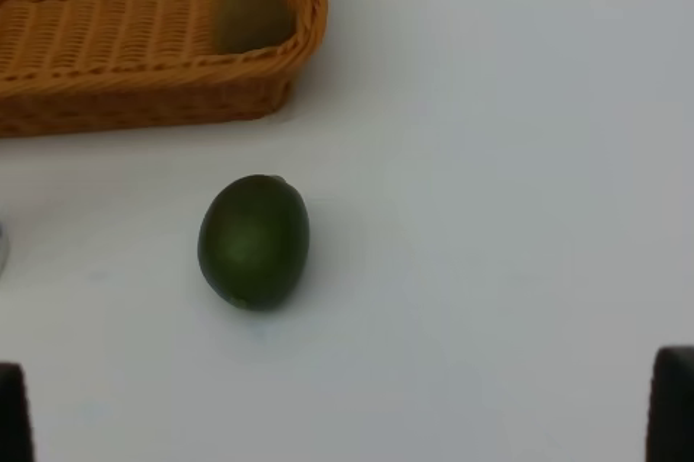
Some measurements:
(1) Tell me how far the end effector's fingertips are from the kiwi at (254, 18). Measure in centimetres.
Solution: 42.9 centimetres.
